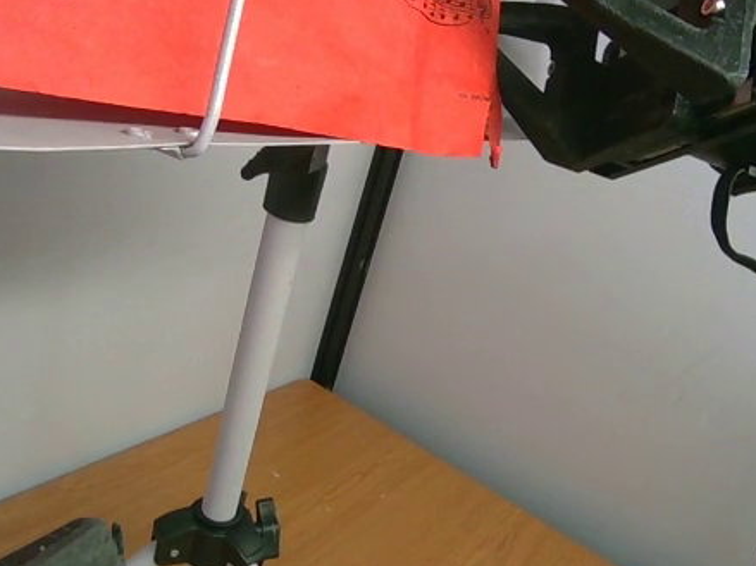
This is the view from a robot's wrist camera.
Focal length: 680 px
**Question:** As the camera sees it, are both 'the gripper isn't right of the red sheet-music page at column 92, row 0' and 'the red sheet-music page at column 92, row 0 isn't left of the gripper' true?
Options: no | yes
**Answer:** no

**Question:** If the gripper moves left in the camera's view, relative to the red sheet-music page at column 92, row 0 is it heading away from it or toward it?
Options: away from it | toward it
**Answer:** toward it

